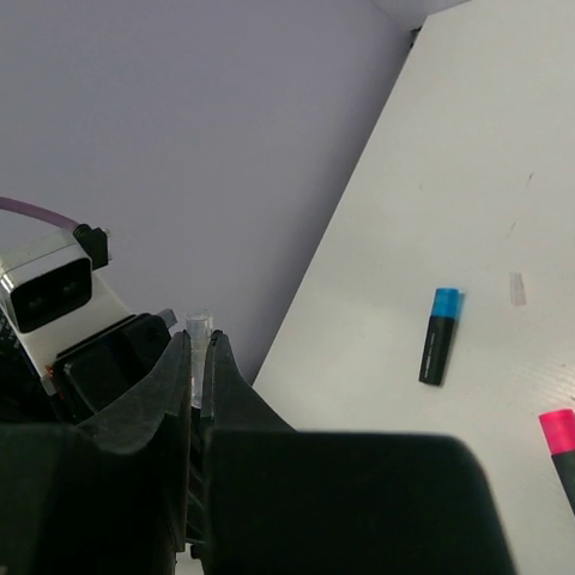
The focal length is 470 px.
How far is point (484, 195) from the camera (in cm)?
52.5
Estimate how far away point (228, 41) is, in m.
0.690
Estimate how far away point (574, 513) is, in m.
0.347
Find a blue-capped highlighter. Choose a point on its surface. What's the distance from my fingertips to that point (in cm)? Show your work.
Where the fingertips would meet: at (201, 344), depth ≈ 14.9 cm
Blue-capped highlighter: at (440, 337), depth ≈ 49.5 cm
Forward = object depth - fingertip depth = 49.5 - 14.9 = 34.6 cm
Right of the fingertips ≈ 23.8 cm
Down from the fingertips ≈ 3.7 cm
Distance = √(forward² + right² + down²) = √(34.6² + 23.8² + 3.7²) = 42.2 cm
